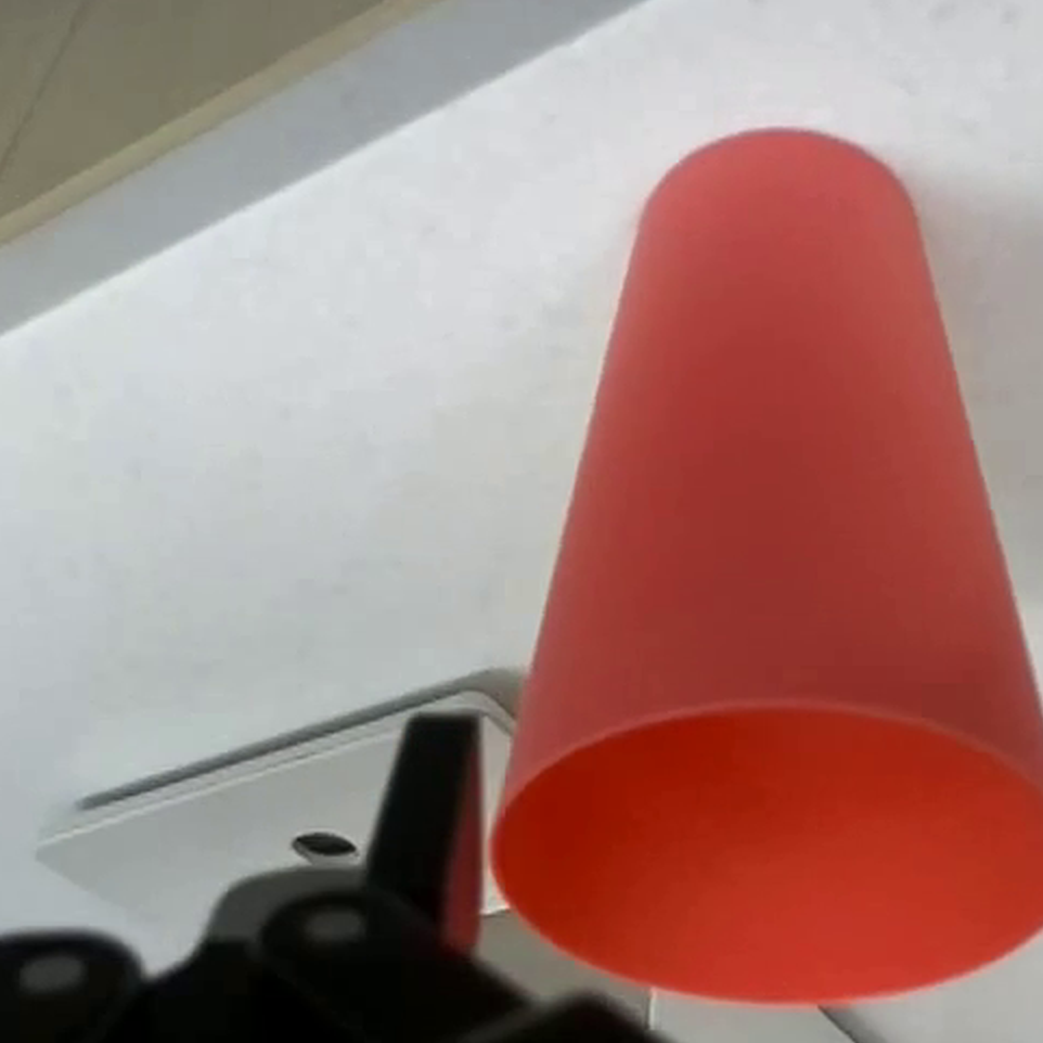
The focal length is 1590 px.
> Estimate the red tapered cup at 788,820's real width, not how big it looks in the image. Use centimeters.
7.2 centimeters
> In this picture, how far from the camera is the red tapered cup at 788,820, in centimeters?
27.5 centimeters
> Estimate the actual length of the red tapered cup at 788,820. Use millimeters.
141 millimeters
